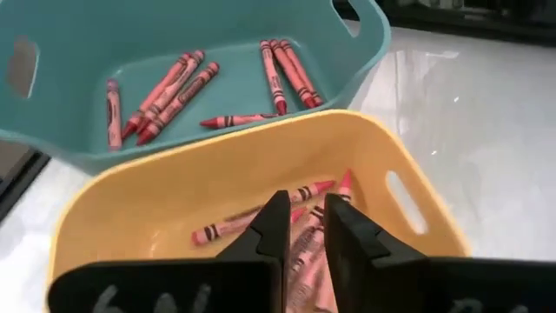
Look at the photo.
Operator: Would sliding the red crayon @ 301,90 a little leftward in the image bring it nearer to the pink wax crayon @ 175,70?
Robot: yes
Operator: Which way would a fan aimed from the red crayon @ 301,90 at the pink wax crayon @ 175,70 push the air, left or right as seen by the camera?
Robot: left
